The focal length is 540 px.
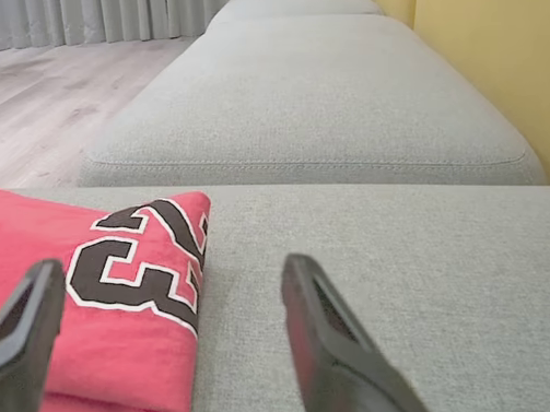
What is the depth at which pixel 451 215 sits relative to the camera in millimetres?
401

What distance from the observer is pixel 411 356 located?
10.16 inches

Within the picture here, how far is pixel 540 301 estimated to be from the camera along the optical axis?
30.3 centimetres

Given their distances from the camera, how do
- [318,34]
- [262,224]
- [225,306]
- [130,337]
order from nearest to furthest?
[130,337], [225,306], [262,224], [318,34]

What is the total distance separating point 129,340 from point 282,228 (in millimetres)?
173

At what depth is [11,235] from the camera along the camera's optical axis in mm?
258

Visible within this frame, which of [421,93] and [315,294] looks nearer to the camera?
[315,294]

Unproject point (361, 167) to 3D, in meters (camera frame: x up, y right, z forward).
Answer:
(0.040, 0.090, 0.614)

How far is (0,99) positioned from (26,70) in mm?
656

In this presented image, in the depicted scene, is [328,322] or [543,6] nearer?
[328,322]

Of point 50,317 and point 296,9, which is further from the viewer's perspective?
point 296,9

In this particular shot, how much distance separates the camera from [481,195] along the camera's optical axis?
448 mm

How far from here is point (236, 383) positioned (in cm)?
23.7

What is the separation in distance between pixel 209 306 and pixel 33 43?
3.854m

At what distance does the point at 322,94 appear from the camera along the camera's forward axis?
2.408ft

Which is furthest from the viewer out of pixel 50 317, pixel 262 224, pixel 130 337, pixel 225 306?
pixel 262 224

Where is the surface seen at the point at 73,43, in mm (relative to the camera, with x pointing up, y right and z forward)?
(1127, -1371, 3570)

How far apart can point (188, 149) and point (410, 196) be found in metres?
0.291

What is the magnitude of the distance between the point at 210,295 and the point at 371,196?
0.617 feet

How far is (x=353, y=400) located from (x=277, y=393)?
6.40 inches

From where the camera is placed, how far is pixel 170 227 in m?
0.271

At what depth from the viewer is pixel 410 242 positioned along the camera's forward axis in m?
0.357

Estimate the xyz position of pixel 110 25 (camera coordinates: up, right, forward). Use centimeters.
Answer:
(121.0, -108.8, 352.1)
